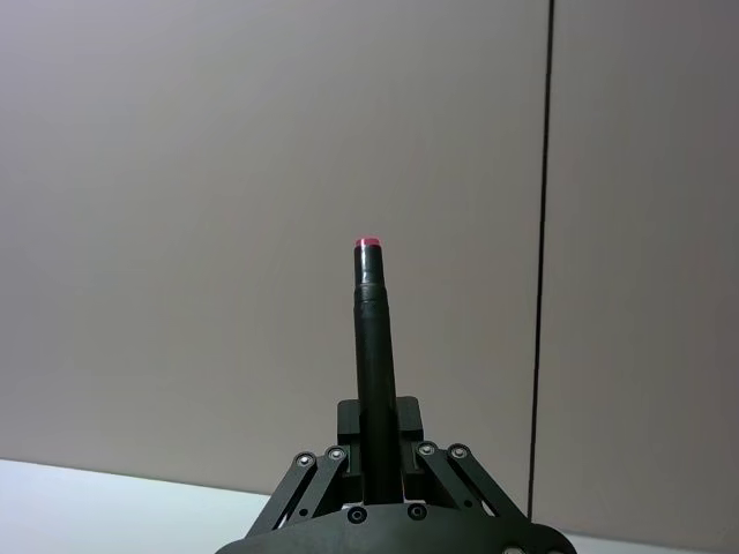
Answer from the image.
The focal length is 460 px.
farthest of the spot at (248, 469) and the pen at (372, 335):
The spot at (248, 469).
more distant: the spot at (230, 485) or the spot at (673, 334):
The spot at (230, 485).
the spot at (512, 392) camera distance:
42.7 cm.
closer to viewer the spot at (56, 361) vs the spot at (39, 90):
The spot at (39, 90).
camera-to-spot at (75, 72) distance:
46.0 cm.
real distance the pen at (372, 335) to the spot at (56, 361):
54.9 cm.
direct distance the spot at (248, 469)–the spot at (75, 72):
46.4 cm.
